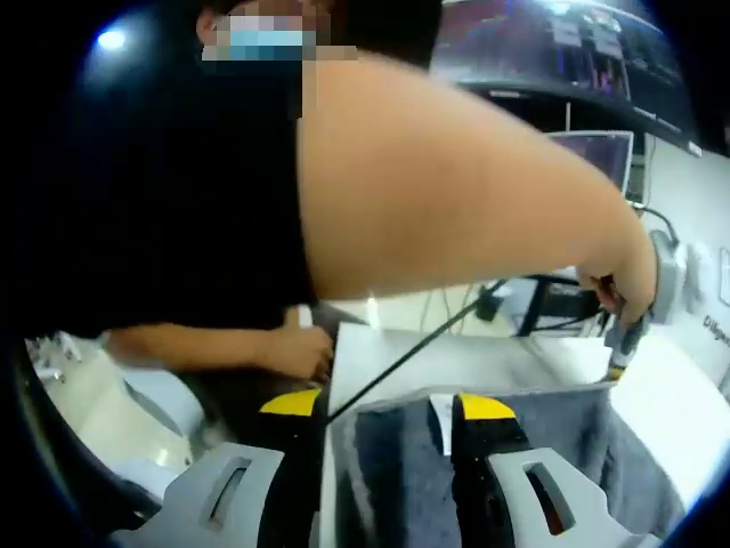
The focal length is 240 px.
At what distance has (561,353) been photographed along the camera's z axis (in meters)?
0.30

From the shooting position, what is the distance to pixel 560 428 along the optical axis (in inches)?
6.29

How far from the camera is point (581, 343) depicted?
13.75 inches

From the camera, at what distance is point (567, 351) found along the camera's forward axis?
1.024 feet

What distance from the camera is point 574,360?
287 millimetres

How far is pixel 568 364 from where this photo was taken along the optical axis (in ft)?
0.90

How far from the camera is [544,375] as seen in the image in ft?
0.80

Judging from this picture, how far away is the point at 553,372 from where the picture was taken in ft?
0.82

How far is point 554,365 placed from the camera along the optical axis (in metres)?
0.27
